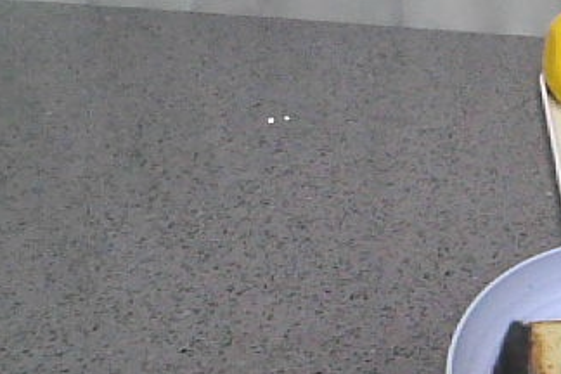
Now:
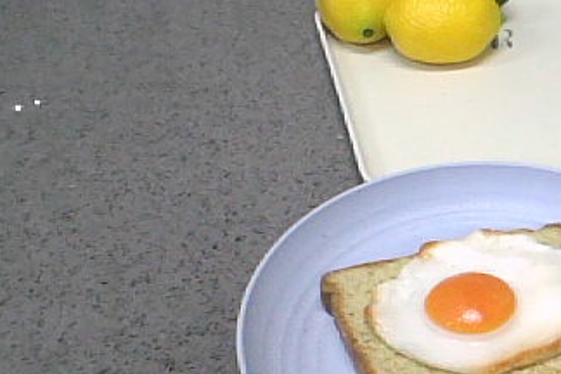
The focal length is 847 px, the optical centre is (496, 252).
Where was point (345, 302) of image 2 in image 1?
[545, 353]
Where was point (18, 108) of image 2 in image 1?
[270, 120]
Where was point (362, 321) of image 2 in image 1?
out of view
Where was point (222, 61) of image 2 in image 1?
[449, 106]
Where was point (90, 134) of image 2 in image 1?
[329, 154]
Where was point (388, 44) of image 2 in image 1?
out of view
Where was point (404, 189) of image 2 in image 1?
out of view
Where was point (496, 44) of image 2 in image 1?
out of view
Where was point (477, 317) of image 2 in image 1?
out of view
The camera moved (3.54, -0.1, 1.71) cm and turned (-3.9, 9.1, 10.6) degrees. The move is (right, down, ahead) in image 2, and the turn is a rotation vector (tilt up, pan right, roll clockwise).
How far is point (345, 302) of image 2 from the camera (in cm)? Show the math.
In image 1: (545, 353)
Lens distortion: small
Without the rotation = (545, 353) rotated by (3.9, -9.1, -10.6) degrees = (423, 297)
Disparity in x = 423 - 345 = 78 px
Pixels from centre = 423 - 496 = -73 px
Depth = (focal length * move right - pixels from centre * move ahead) / disparity = (847 * 3.54 - (-73) * 1.71) / 78 = (2998.38 - (-124.83)) / 78 = 3123.21 / 78 = 40.0 cm
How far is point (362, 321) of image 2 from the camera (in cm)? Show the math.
In image 1: out of view, so can't triangulate
Depth ≈ 38.2 cm
